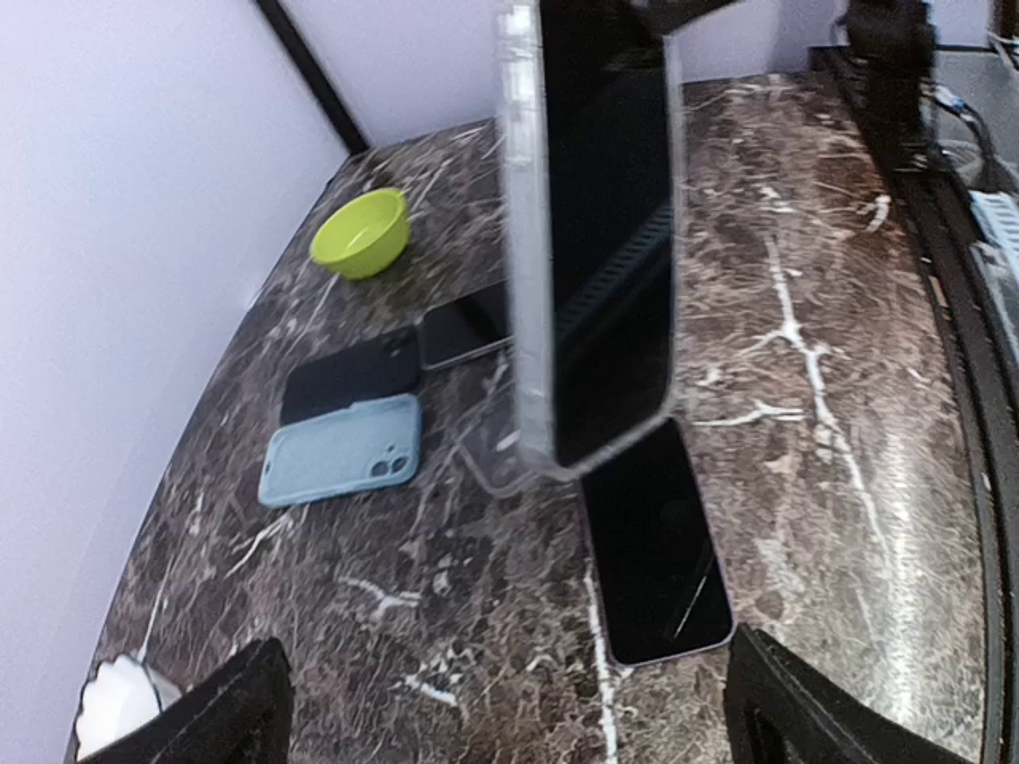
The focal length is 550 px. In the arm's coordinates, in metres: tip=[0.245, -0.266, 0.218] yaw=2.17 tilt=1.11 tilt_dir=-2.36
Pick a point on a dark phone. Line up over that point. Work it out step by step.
Dark phone: at (379, 366)
Where the gripper would land: (644, 711)
Error right in the picture ≈ -0.186 m
Error up in the picture ≈ 0.284 m
Picture right, in the arm's axes = (cos(yaw), sin(yaw)) = (cos(2.17), sin(2.17)) = (-0.564, 0.826)
Picture up, in the arm's axes = (-sin(yaw), cos(yaw)) = (-0.826, -0.564)
Move = error right · picture right + error up · picture up = -0.186 · (-0.564, 0.826) + 0.284 · (-0.826, -0.564) = (-0.130, -0.314) m
New position = tip + move = (0.245, -0.266) + (-0.130, -0.314) = (0.115, -0.580) m
Length of the move = √((-0.130)² + (-0.314)²) = 0.340 m
Lined up already (within 0.02 m)? 0.340 ≥ 0.02, so no
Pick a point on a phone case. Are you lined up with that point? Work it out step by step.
Phone case: at (362, 446)
Where the gripper would land: (644, 711)
Error right in the picture ≈ -0.193 m
Error up in the picture ≈ 0.207 m
Picture right, in the arm's axes = (cos(yaw), sin(yaw)) = (cos(2.17), sin(2.17)) = (-0.564, 0.826)
Picture up, in the arm's axes = (-sin(yaw), cos(yaw)) = (-0.826, -0.564)
Move = error right · picture right + error up · picture up = -0.193 · (-0.564, 0.826) + 0.207 · (-0.826, -0.564) = (-0.062, -0.276) m
New position = tip + move = (0.245, -0.266) + (-0.062, -0.276) = (0.183, -0.542) m
Length of the move = √((-0.062)² + (-0.276)²) = 0.283 m
Lined up (within 0.02 m)? 0.283 ≥ 0.02, so no
